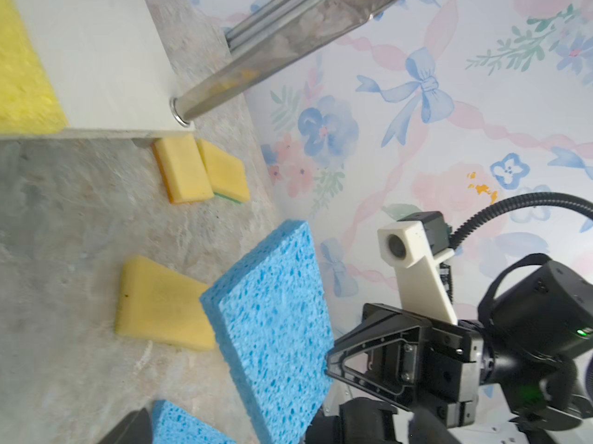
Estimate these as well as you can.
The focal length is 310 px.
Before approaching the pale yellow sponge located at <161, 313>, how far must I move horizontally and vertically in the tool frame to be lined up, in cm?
left: 11.1 cm; down: 10.0 cm
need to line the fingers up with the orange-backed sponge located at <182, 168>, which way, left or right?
left
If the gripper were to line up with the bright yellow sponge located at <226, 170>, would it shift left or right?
left
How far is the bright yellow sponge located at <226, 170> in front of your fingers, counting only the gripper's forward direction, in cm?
43.2 cm
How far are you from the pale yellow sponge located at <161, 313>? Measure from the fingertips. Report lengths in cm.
23.7 cm
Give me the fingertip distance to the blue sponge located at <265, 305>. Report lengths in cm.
7.4 cm
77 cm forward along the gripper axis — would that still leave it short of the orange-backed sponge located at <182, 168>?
no
